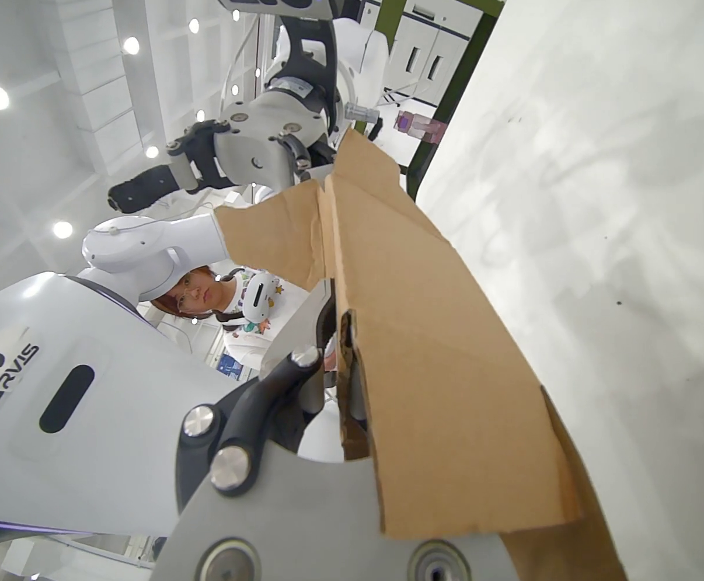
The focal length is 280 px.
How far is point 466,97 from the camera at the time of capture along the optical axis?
0.409m

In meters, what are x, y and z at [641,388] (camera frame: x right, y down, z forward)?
(0.153, 0.052, 0.137)

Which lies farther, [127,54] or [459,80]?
[127,54]

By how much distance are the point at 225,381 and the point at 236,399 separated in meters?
0.414

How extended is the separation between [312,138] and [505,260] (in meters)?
0.214

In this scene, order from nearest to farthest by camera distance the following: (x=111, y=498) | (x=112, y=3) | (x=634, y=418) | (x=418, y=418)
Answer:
(x=418, y=418), (x=634, y=418), (x=111, y=498), (x=112, y=3)

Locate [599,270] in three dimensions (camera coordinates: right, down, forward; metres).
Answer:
(0.162, -0.013, 0.173)

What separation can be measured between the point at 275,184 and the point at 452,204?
301 millimetres

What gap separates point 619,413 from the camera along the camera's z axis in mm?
146

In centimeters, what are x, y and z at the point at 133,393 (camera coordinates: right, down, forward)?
(-25.3, 11.9, 31.0)

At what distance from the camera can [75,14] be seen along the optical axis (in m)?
2.717

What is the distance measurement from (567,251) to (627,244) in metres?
0.044

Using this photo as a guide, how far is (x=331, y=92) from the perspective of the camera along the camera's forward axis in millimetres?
197

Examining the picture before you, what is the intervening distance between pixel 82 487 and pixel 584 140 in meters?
0.554

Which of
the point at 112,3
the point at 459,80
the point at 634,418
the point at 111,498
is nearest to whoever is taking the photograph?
the point at 634,418

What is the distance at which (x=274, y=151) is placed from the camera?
0.166 m

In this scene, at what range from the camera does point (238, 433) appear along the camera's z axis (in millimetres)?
63

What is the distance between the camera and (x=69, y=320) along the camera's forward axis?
29.2cm

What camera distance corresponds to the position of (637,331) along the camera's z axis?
0.144 metres

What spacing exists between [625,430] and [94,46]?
226.83 inches

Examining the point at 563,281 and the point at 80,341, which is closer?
the point at 563,281

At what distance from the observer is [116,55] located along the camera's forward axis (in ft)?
11.180

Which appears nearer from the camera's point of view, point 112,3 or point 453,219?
point 453,219
